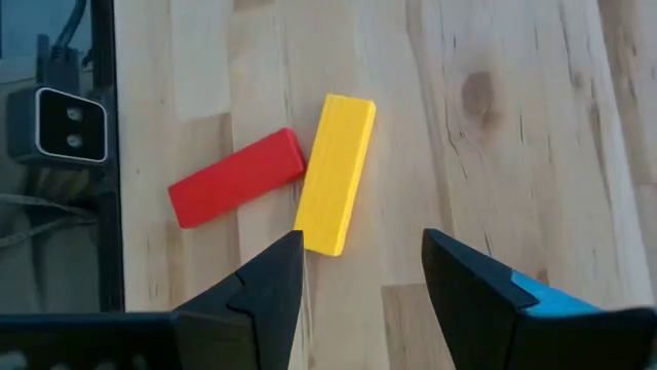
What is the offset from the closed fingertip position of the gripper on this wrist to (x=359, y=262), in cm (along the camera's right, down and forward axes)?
(0.4, 2.7, 9.0)

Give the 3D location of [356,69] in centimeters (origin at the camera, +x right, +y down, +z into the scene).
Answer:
(1.3, -7.3, 20.8)

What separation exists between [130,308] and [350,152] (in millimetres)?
194

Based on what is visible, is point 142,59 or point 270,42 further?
point 142,59

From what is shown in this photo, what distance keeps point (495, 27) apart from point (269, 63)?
0.140 metres

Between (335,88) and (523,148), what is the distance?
0.375 feet

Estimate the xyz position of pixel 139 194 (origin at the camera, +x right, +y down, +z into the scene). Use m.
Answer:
(-0.143, 0.007, 0.241)

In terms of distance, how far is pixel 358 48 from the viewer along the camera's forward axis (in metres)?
0.208

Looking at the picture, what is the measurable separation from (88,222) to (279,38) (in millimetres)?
197

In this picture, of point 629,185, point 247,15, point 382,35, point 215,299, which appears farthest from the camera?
point 247,15

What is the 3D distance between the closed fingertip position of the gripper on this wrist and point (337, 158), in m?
0.090

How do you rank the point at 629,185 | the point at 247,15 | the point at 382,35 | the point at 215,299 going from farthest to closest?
the point at 247,15
the point at 382,35
the point at 629,185
the point at 215,299

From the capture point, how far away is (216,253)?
223 mm

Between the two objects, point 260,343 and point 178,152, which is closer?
point 260,343

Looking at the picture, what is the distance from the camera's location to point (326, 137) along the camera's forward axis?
19.4cm

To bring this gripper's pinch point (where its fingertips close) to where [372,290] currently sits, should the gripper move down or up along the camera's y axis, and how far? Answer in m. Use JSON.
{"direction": "down", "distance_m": 0.043}

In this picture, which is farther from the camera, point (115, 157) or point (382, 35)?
point (115, 157)

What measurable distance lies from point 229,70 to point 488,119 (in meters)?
0.170

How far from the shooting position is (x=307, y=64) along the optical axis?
216 millimetres

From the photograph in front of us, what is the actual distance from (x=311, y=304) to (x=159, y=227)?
12.2 centimetres

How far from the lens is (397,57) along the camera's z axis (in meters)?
0.202

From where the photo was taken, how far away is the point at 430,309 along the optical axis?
18.8 centimetres

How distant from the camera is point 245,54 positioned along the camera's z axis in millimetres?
227

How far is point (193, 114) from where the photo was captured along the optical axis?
0.234 m

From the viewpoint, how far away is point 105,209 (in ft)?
0.802

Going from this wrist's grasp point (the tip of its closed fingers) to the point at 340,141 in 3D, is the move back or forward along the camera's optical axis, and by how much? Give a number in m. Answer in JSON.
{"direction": "forward", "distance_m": 0.083}

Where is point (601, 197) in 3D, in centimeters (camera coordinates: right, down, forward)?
(13.8, 0.6, 17.1)
